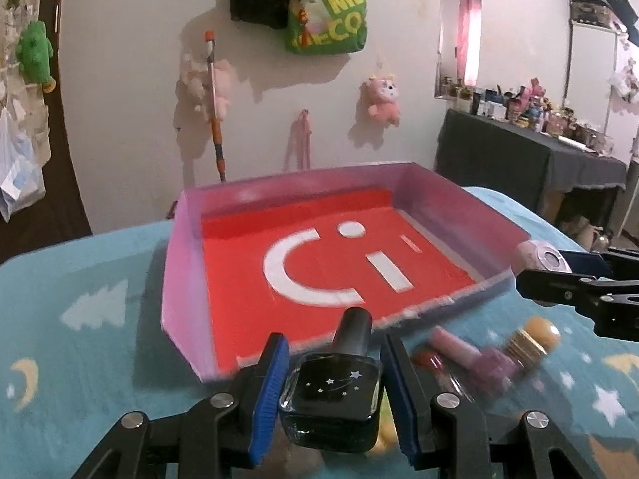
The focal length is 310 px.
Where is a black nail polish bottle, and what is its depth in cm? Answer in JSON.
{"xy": [331, 396], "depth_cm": 9.7}
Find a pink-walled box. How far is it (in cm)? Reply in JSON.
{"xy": [306, 225], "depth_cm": 38.3}
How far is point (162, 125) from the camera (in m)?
1.03
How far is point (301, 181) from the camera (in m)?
0.37
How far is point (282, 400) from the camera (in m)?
0.10
